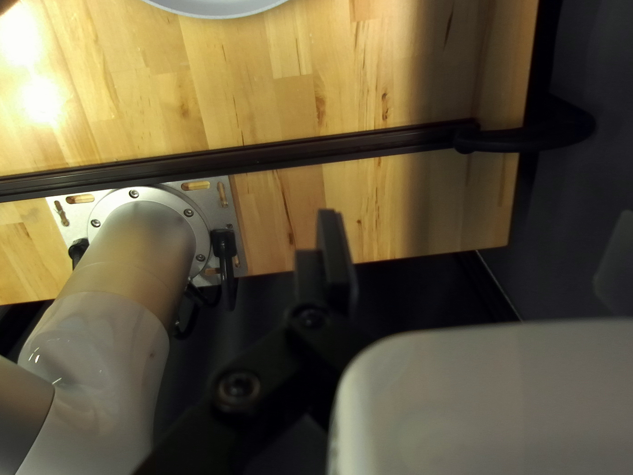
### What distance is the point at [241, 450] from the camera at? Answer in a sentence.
The camera is separated from the point at [241, 450] by 8.6 centimeters.

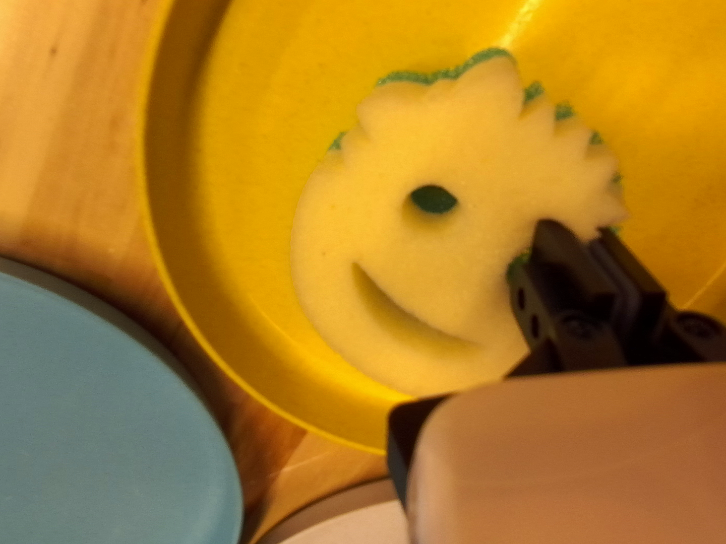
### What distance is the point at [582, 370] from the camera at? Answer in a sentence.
The camera is separated from the point at [582, 370] by 9.9 centimeters.

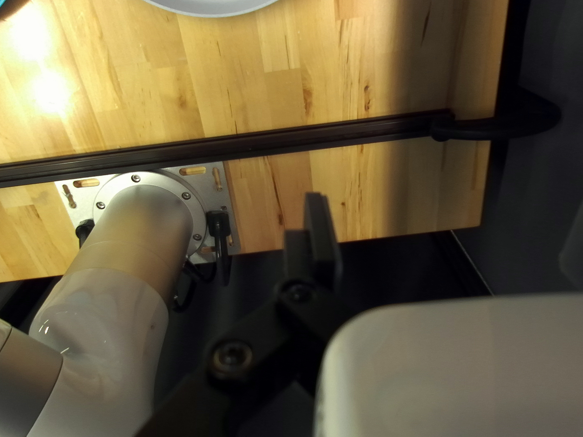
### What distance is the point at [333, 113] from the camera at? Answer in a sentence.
The camera is separated from the point at [333, 113] by 43.6 centimeters.

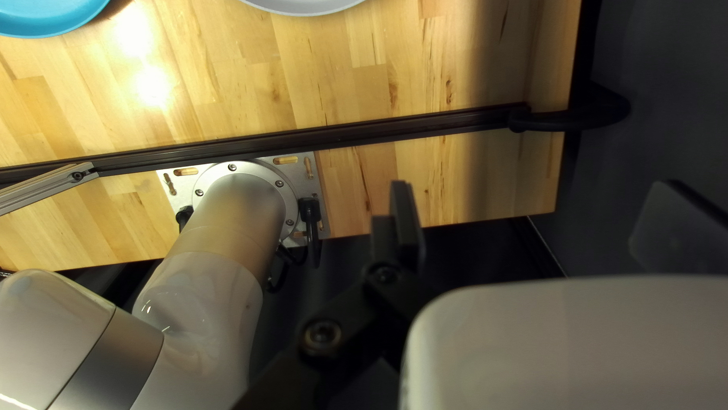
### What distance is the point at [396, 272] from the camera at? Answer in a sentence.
The camera is separated from the point at [396, 272] by 10.3 centimeters.

